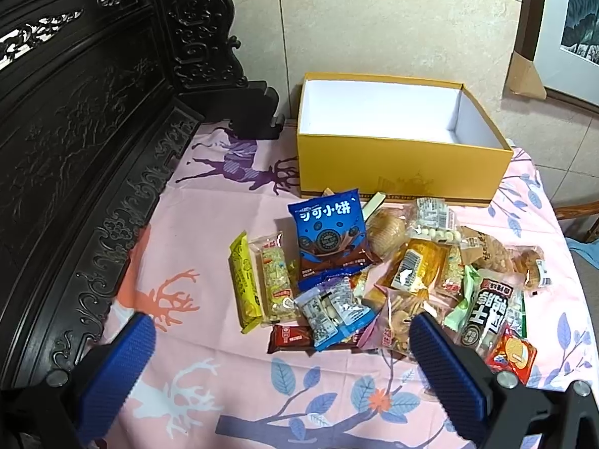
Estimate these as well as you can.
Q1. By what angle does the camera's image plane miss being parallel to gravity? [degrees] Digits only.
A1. 50

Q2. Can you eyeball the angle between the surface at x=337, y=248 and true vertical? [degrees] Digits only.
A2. 74

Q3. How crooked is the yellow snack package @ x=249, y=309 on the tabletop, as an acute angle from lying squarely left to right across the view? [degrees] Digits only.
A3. 75

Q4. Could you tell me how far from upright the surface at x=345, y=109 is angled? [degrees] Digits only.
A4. 0

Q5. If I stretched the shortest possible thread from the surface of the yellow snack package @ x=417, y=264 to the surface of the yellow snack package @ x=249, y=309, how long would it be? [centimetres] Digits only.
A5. 14.8

